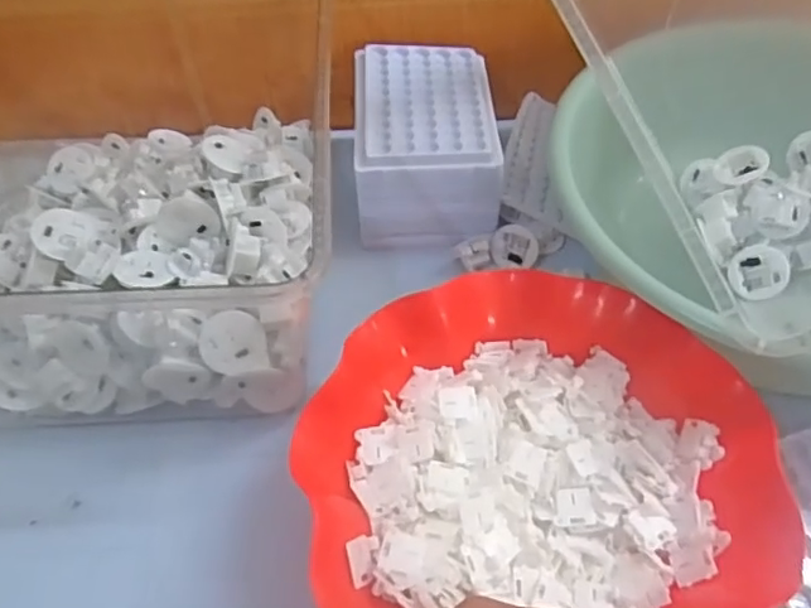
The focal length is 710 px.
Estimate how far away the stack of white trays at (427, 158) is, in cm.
51.8
